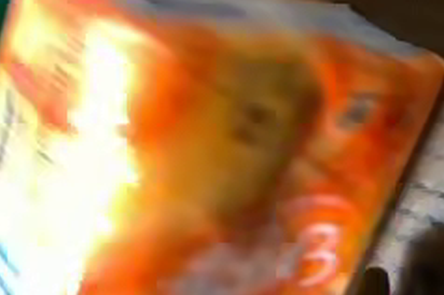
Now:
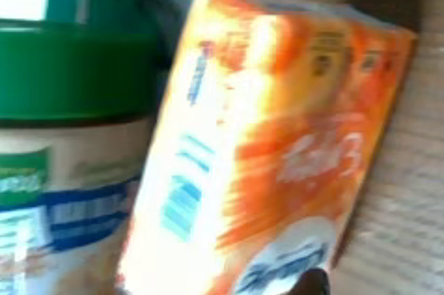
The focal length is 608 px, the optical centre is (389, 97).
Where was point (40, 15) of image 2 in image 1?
out of view
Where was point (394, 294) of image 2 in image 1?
out of view
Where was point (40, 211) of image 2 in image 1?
out of view
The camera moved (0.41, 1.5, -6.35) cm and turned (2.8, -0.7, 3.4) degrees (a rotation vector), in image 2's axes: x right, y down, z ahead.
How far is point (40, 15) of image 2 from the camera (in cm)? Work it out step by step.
In image 1: out of view, so can't triangulate
Depth by eye ~ 22.9 cm
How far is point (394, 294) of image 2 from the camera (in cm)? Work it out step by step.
In image 1: out of view, so can't triangulate
Depth by eye ~ 16.3 cm
